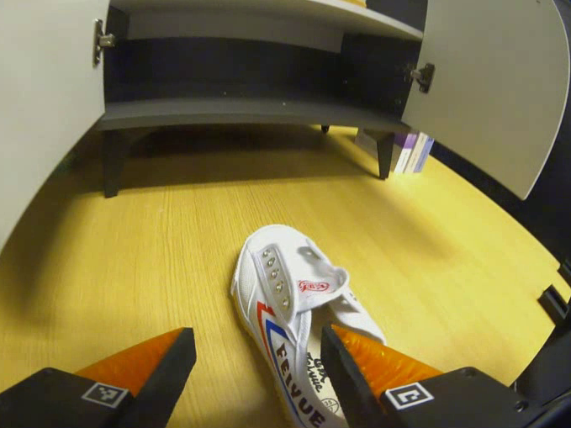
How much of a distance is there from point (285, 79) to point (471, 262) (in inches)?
20.98

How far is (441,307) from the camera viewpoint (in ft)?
0.84

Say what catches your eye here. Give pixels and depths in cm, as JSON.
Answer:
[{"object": "white canvas shoe", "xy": [294, 323], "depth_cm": 17.8}, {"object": "table", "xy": [124, 256], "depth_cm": 25.2}, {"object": "shoe cabinet", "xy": [260, 54], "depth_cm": 46.5}]

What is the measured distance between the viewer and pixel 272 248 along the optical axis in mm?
244

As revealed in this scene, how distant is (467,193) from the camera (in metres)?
0.53

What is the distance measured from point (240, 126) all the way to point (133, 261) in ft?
1.52

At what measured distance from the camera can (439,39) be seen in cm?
28.0

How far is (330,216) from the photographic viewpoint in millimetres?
369

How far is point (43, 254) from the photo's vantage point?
21.6 cm

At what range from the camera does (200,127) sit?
568 millimetres

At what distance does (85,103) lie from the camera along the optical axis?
0.601 feet

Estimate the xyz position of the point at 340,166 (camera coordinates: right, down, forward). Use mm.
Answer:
(106, -101, 500)

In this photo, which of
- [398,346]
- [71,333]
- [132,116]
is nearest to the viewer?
[71,333]

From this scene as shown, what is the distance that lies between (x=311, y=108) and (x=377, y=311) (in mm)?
311

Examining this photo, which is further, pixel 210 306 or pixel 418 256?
pixel 418 256

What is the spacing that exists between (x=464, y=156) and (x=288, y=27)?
0.45 meters

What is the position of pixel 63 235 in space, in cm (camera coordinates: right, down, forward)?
(-27.2, 3.3, 24.8)
